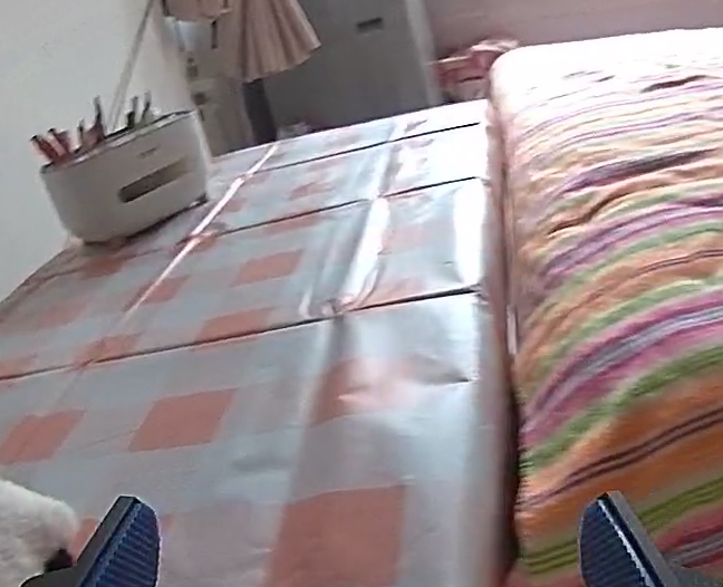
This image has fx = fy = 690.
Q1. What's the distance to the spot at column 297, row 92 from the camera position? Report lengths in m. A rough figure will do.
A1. 2.22 meters

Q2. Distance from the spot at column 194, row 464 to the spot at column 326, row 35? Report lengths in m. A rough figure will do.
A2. 2.00 meters

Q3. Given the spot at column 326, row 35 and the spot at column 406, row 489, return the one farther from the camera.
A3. the spot at column 326, row 35

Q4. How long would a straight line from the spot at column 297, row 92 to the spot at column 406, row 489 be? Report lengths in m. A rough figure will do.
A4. 2.09 meters

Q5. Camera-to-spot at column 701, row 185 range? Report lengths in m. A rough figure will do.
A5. 0.47 meters

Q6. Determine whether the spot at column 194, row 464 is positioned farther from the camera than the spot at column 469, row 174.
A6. no

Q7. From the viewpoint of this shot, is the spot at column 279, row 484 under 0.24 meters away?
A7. no

